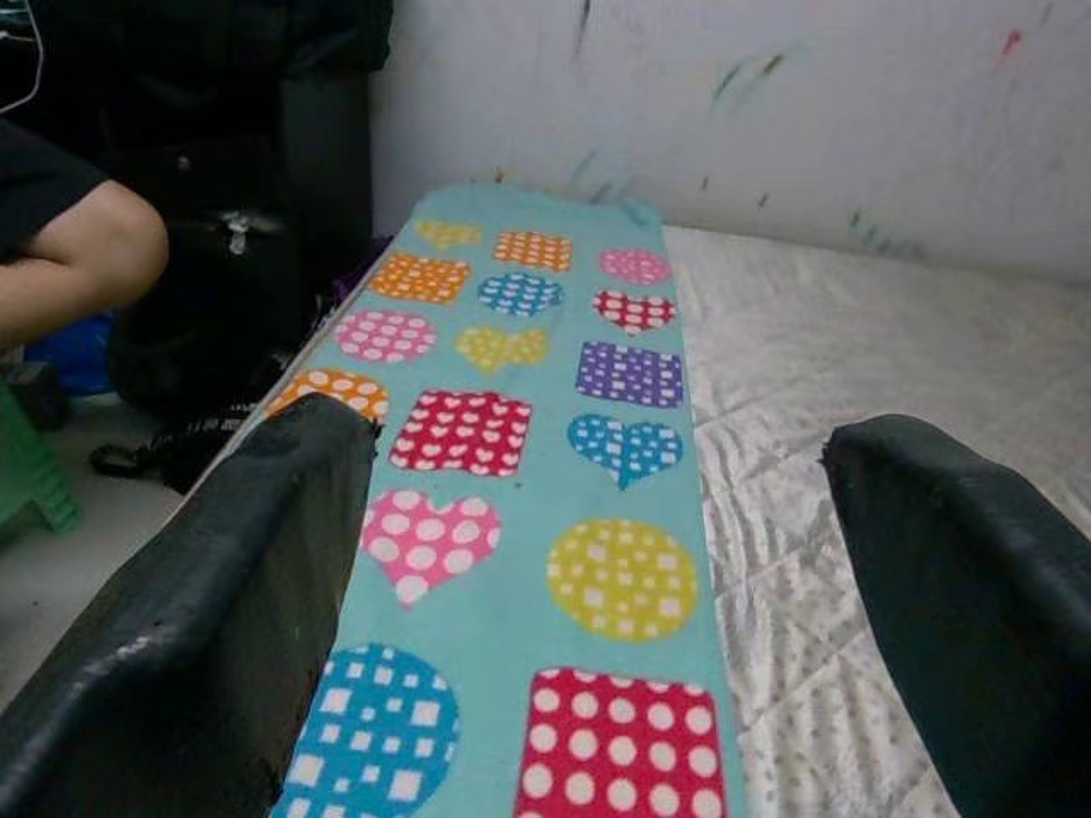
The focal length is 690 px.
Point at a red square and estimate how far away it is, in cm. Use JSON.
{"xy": [471, 433], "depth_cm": 73.5}
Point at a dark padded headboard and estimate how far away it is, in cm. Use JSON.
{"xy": [972, 570], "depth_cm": 6.9}
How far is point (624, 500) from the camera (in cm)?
67.5
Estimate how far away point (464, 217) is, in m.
1.209
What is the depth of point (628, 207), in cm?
133.3
